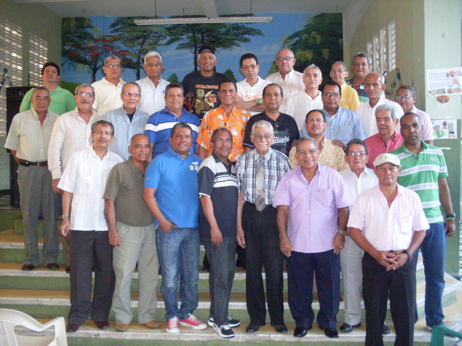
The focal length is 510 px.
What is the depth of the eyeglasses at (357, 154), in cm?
405.0
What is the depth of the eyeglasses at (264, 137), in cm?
406.0
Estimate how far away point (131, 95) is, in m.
4.62
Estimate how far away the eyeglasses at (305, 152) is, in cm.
402.0
